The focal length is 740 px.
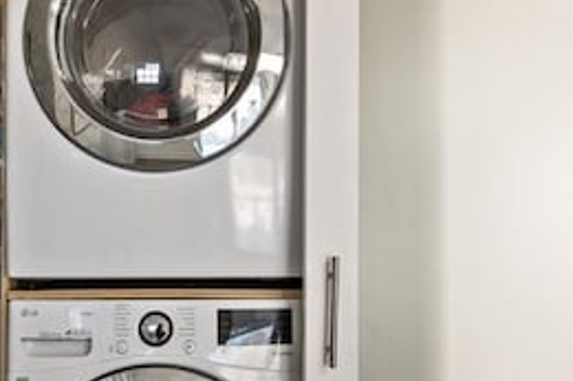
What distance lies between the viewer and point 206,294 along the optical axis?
1567 millimetres

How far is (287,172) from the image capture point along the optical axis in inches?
64.5

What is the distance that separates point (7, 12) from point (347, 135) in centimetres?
78

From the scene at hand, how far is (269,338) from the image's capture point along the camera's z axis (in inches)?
62.2

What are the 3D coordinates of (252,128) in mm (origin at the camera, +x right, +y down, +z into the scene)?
(-80, -130, 1620)

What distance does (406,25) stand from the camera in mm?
1668

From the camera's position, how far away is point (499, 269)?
1656mm

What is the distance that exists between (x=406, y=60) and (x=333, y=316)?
1.85 ft

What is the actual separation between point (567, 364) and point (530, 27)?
2.34 ft

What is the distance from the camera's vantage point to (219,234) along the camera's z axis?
5.28ft

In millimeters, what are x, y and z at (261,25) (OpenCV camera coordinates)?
(-63, -351, 1641)

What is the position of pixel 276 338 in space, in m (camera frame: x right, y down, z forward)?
(-0.02, 0.32, 1.58)

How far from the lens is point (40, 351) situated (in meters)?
1.51

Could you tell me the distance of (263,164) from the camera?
1627 mm

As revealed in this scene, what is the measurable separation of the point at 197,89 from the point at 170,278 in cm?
42

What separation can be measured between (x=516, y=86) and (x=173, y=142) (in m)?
0.73

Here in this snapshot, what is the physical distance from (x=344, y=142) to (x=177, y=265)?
439 millimetres

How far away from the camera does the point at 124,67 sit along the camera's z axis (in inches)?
65.0
